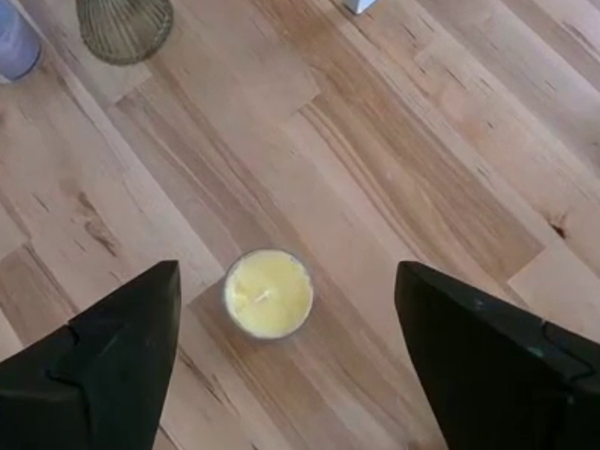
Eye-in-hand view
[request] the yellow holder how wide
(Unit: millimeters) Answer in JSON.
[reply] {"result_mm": 51}
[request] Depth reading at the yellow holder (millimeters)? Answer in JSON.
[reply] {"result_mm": 277}
